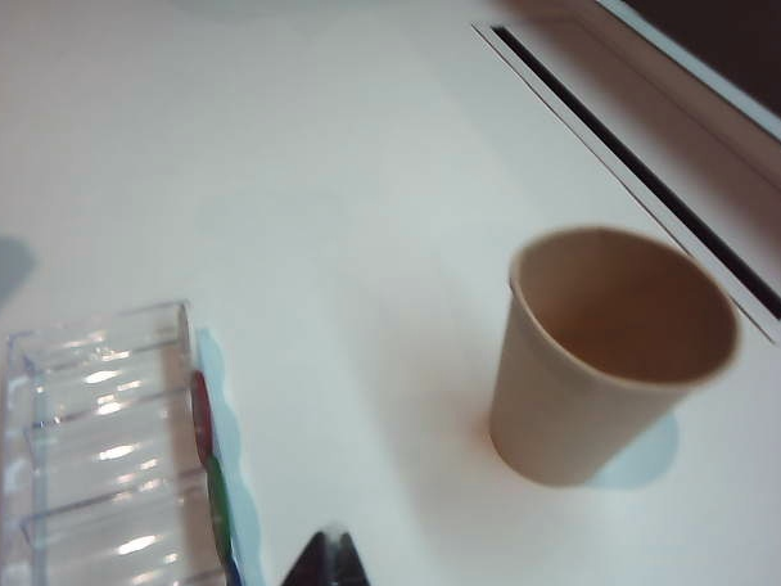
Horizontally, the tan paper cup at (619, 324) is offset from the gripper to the right.
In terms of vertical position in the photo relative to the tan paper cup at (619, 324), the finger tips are further down.
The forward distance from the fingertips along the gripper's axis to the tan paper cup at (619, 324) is 0.141 metres.
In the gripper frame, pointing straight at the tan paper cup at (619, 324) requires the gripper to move down.
